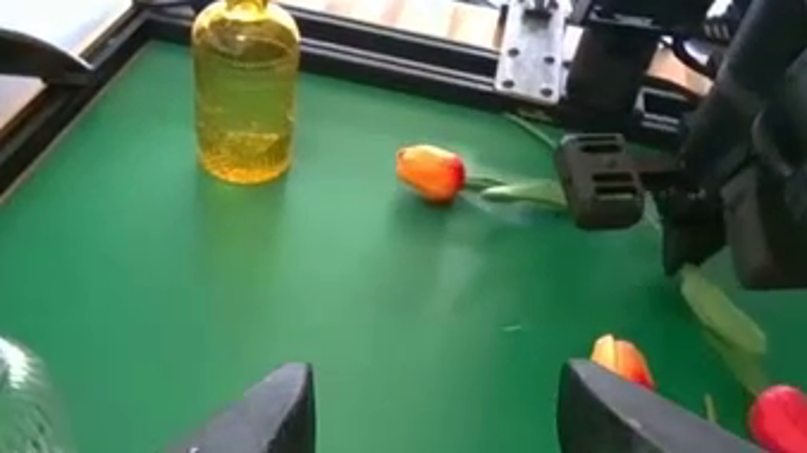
**Is the leaf at [727, 320] right of the gripper or left of it?**
Going by the photo, right.

**In this picture, how far from the camera is the leaf at [727, 320]?**
I'd say 44.8 centimeters.

